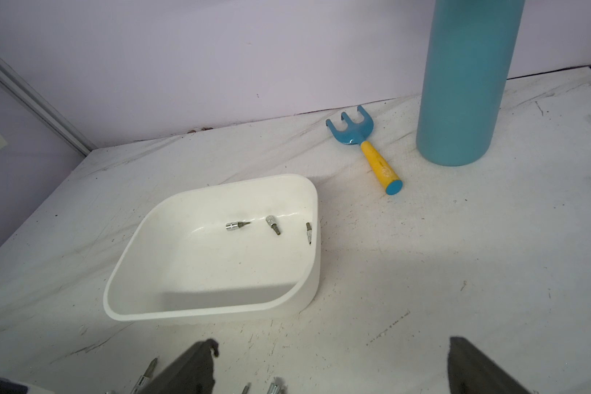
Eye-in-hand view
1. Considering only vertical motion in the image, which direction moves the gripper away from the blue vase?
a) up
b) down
b) down
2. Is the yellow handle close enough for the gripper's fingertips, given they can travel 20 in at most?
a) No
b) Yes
b) Yes
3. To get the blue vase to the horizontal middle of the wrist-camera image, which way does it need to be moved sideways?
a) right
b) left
b) left
